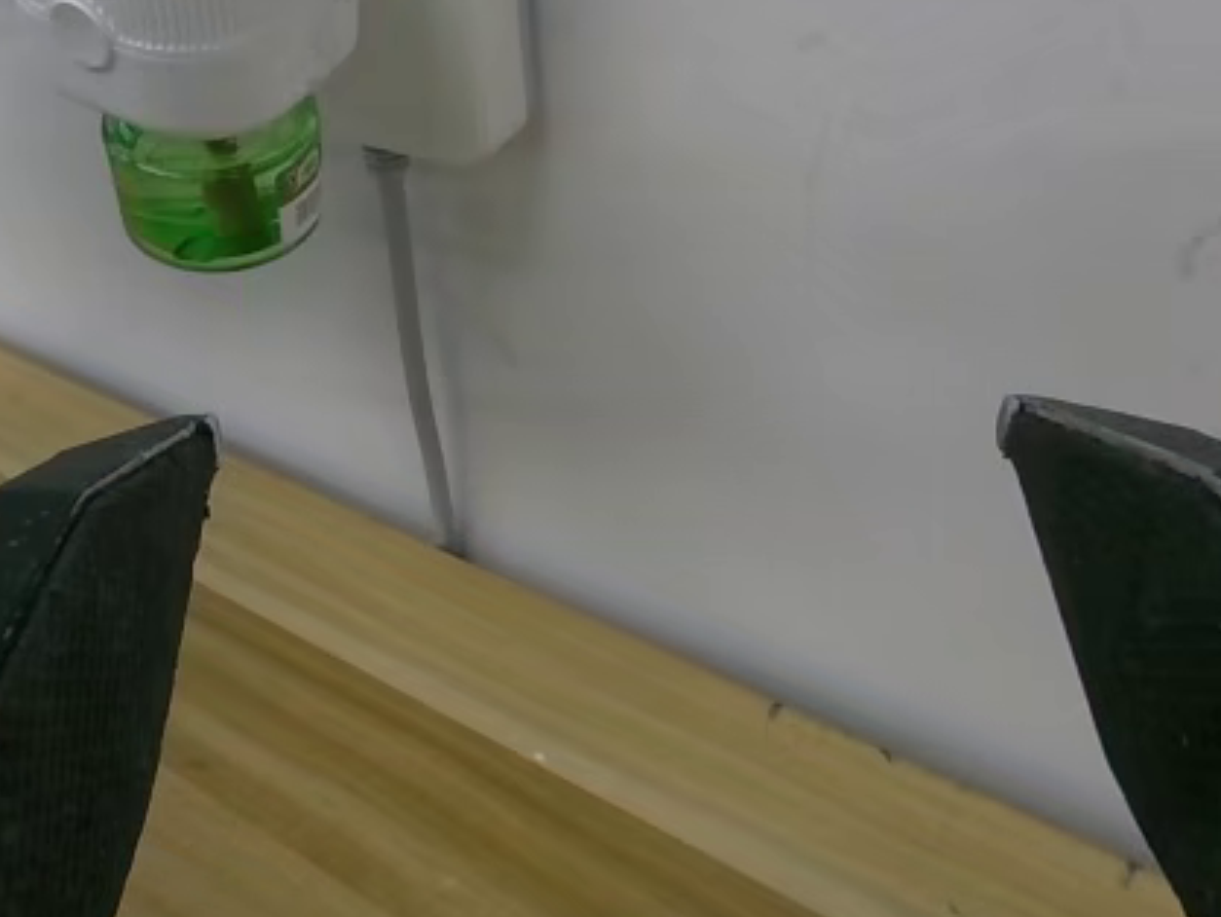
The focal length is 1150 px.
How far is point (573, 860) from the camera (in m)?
0.30
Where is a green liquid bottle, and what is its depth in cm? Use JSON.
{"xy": [211, 188], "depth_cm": 23.1}
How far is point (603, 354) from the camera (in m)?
0.33
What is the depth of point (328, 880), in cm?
30.3
